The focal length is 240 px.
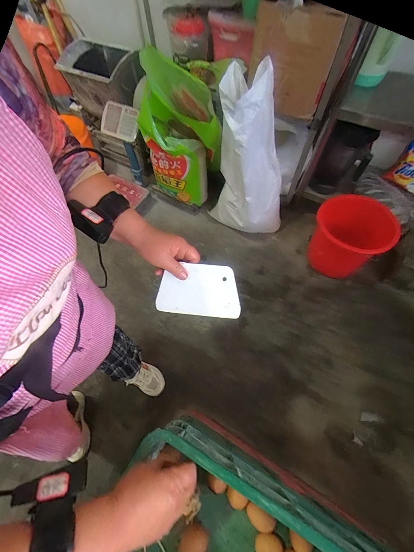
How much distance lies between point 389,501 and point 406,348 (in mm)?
592

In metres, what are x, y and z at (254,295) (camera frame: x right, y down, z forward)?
(0.250, 0.102, 1.249)

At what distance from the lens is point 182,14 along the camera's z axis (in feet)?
3.158

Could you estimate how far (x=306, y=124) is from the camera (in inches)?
40.91

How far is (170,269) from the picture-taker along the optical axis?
0.394 m

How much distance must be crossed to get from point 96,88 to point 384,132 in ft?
4.886

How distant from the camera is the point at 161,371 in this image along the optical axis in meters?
1.099

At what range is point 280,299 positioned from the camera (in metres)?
1.237

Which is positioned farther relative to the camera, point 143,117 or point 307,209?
point 307,209

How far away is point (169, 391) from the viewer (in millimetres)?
1064

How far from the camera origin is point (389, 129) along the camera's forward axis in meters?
1.131

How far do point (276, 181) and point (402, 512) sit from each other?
134.8 cm

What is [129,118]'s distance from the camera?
119.1 cm

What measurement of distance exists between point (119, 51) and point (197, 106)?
0.685 metres

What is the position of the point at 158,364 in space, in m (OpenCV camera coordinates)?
(-0.225, 0.415, 1.112)

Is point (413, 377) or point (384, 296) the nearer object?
point (413, 377)

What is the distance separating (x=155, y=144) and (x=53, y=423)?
107.4 centimetres

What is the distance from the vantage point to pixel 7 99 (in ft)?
0.610

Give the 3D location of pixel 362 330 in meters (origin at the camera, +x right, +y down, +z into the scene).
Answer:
(0.740, 0.260, 1.129)

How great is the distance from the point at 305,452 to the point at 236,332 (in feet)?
1.758

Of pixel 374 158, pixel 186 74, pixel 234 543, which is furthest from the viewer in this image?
pixel 374 158

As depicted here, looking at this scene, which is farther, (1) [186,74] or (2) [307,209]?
(2) [307,209]

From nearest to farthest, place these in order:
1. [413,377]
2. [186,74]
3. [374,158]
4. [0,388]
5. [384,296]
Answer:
[0,388], [186,74], [413,377], [384,296], [374,158]
